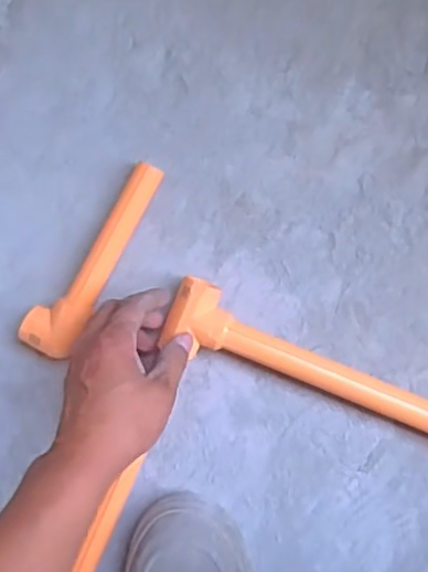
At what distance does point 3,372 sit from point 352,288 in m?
0.326

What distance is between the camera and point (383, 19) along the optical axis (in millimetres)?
540

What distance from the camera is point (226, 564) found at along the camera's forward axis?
54.1cm

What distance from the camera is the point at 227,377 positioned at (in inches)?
22.79

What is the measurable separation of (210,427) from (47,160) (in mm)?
284

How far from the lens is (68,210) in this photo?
593mm

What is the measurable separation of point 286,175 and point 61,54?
0.234 metres

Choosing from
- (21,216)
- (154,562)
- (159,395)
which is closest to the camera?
(159,395)

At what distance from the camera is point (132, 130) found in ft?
1.912

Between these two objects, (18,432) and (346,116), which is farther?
(18,432)

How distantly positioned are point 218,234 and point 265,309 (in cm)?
7.9

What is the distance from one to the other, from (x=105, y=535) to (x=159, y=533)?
5.2cm

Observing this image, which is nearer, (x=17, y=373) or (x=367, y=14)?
(x=367, y=14)

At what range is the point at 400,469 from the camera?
0.563 m

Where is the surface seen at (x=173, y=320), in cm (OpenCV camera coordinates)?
(-3.3, 2.9, 54.6)

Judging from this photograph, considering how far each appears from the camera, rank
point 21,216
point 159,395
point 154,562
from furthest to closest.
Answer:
point 21,216 → point 154,562 → point 159,395

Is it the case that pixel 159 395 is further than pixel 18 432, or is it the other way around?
pixel 18 432

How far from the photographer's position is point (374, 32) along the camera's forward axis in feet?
1.776

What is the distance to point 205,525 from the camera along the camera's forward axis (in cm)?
54.1

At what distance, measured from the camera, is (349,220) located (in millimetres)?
558

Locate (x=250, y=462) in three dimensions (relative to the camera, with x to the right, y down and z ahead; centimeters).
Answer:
(3.3, 15.5, 57.8)

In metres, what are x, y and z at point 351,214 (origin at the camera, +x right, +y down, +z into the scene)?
(0.121, -0.063, 0.557)

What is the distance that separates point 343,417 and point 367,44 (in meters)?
0.327
